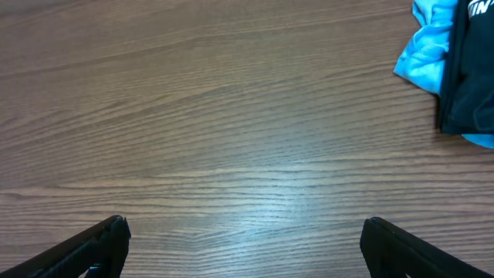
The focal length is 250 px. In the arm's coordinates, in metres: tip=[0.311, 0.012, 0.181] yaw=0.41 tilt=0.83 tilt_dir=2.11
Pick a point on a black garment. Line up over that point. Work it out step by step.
Black garment: at (467, 92)
Spot straight below the gripper: (270, 236)
Error right in the picture ~ 0.198 m
Error up in the picture ~ 0.130 m
Picture right, in the arm's axes = (cos(yaw), sin(yaw)) = (cos(0.41), sin(0.41)) = (0.917, 0.399)
Picture up, in the arm's axes = (-sin(yaw), cos(yaw)) = (-0.399, 0.917)
Move = error right * picture right + error up * picture up = 0.198 * (0.917, 0.399) + 0.130 * (-0.399, 0.917) = (0.130, 0.198) m
New position = tip + move = (0.311, 0.012) + (0.130, 0.198) = (0.441, 0.210) m
Length of the move = sqrt(0.130**2 + 0.198**2) = 0.237 m
Lined up before the move (within 0.02 m)? 0.237 >= 0.02, so no
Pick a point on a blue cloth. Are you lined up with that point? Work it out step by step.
Blue cloth: at (419, 68)
Spot straight below the gripper: (270, 236)
Error right in the picture ~ 0.186 m
Error up in the picture ~ 0.186 m
Picture right, in the arm's axes = (cos(yaw), sin(yaw)) = (cos(0.41), sin(0.41)) = (0.917, 0.399)
Picture up, in the arm's axes = (-sin(yaw), cos(yaw)) = (-0.399, 0.917)
Move = error right * picture right + error up * picture up = 0.186 * (0.917, 0.399) + 0.186 * (-0.399, 0.917) = (0.096, 0.245) m
New position = tip + move = (0.311, 0.012) + (0.096, 0.245) = (0.407, 0.257) m
Length of the move = sqrt(0.096**2 + 0.245**2) = 0.263 m
Lined up (within 0.02 m)? 0.263 >= 0.02, so no
